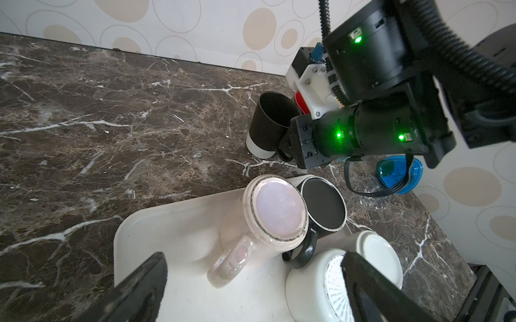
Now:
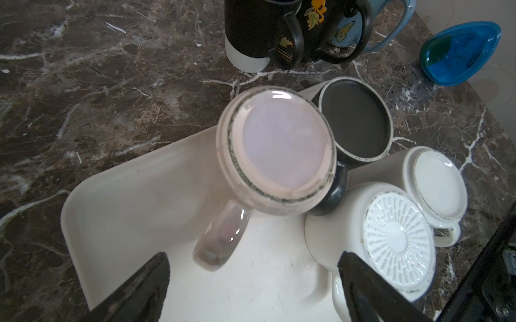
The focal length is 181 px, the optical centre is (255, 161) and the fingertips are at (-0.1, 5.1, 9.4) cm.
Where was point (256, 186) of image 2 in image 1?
[262, 227]
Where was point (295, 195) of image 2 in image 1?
[283, 237]
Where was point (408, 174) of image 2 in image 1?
[360, 247]
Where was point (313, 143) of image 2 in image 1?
[295, 210]
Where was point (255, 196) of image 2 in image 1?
[261, 233]
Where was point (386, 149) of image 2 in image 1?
[341, 225]
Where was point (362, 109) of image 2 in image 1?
[327, 198]
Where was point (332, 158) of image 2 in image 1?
[305, 221]
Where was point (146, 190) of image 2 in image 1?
[173, 227]
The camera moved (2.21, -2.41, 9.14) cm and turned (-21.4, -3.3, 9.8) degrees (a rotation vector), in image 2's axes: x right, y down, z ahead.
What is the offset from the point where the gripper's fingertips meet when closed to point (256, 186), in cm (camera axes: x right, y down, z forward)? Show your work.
Match in image 1: (262, 227)
Lens distortion: small, but non-square pixels can throw off triangulation
Depth by eye: about 10.1 cm
Right of the camera = (x - centre x) * depth / focal length = (256 - 255) * 10.1 / 181 = 0.1 cm
Down from the camera = (y - centre y) * depth / focal length = (186 - 161) * 10.1 / 181 = 1.4 cm
Offset = (right, down, depth) - fingertips = (0.1, 1.4, 10.1) - (-0.1, 5.1, 9.4) = (0.2, -3.7, 0.7) cm
Between the fingers? no
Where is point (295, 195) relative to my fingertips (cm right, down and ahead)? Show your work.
Match in image 1: (283, 237)
Lens distortion: small, but non-square pixels can throw off triangulation
Depth by eye: about 10.6 cm
Right of the camera = (x - centre x) * depth / focal length = (295 - 255) * 10.6 / 181 = 2.3 cm
Down from the camera = (y - centre y) * depth / focal length = (195 - 161) * 10.6 / 181 = 2.0 cm
Offset = (right, down, depth) - fingertips = (2.3, 2.0, 10.6) - (-0.1, 5.1, 9.4) = (2.4, -3.1, 1.2) cm
Between the fingers? no
